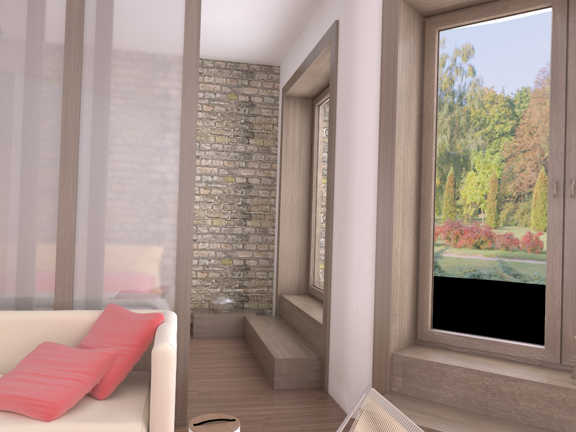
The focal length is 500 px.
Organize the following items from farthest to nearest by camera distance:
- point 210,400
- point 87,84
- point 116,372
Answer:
point 210,400 > point 87,84 > point 116,372

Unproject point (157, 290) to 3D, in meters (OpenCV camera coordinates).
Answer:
(-0.81, 0.46, 3.11)

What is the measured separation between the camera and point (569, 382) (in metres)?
2.66

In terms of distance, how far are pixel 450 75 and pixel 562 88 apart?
0.70m

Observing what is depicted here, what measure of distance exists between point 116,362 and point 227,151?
3940 mm

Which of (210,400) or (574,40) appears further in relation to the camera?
(210,400)

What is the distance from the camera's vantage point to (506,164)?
314 centimetres

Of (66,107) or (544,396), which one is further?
(66,107)

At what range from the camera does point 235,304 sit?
229 inches

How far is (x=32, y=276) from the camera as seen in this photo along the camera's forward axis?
3.00 m

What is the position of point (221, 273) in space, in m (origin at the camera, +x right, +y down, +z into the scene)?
(-0.80, 0.69, 6.00)

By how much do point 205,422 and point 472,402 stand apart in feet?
5.07

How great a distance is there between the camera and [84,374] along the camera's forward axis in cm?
226

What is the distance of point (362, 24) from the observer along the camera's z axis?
11.1 feet

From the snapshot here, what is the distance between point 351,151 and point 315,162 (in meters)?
2.19

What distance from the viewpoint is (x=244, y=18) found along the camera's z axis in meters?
4.79

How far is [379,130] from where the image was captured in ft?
10.6

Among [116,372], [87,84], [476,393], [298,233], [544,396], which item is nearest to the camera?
[116,372]

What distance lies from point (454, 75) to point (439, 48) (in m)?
0.24

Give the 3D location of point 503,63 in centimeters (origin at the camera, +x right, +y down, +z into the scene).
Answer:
(137, -97, 317)

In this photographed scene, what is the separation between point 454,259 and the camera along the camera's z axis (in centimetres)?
331

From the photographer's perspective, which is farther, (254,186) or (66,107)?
(254,186)

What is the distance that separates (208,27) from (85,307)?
10.5 feet
